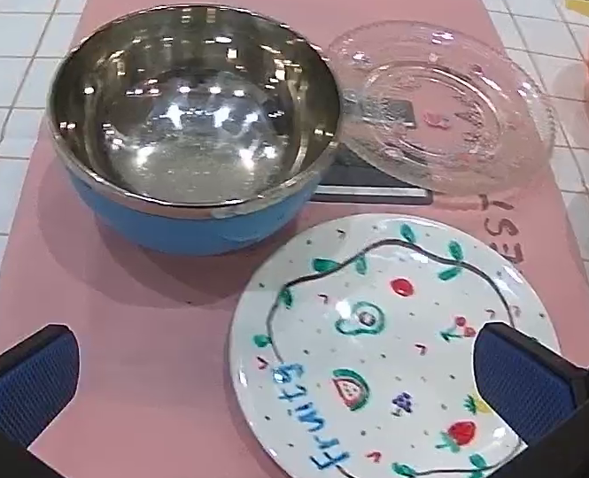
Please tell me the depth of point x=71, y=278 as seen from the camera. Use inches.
Point x=71, y=278 sits about 11.7 inches away.

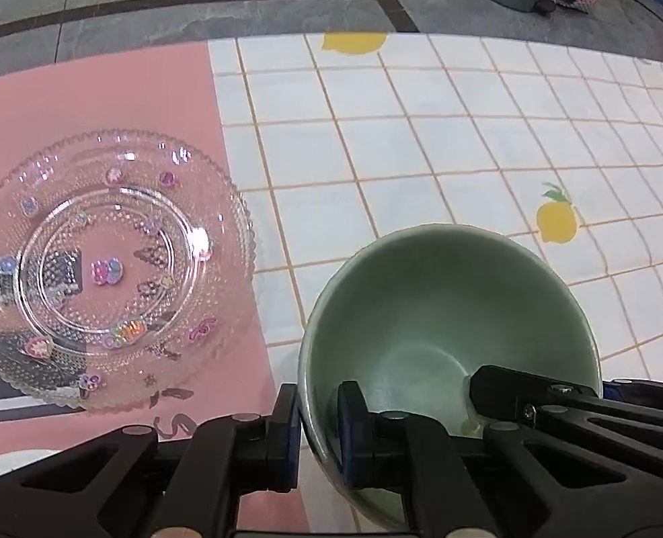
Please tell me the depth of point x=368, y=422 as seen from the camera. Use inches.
Point x=368, y=422 sits about 4.4 inches away.

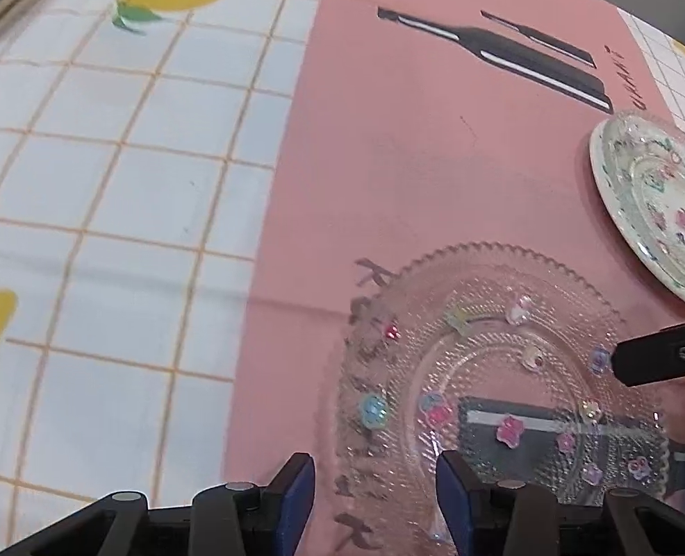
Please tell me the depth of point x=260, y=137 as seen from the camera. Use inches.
Point x=260, y=137 sits about 9.2 inches away.

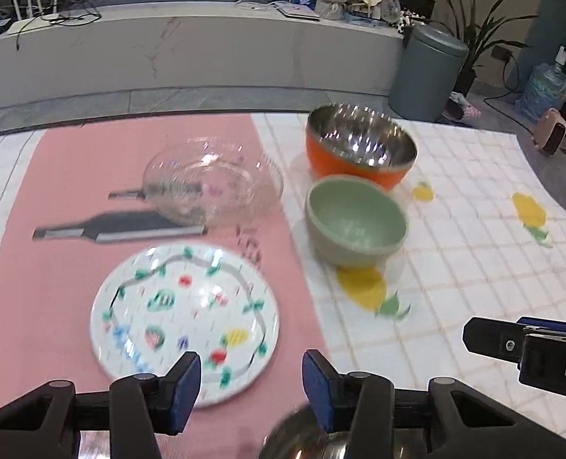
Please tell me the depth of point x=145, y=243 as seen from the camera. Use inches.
Point x=145, y=243 sits about 13.8 inches away.

